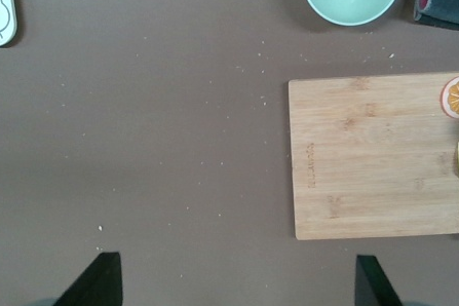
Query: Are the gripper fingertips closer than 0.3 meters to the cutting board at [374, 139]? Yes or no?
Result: No.
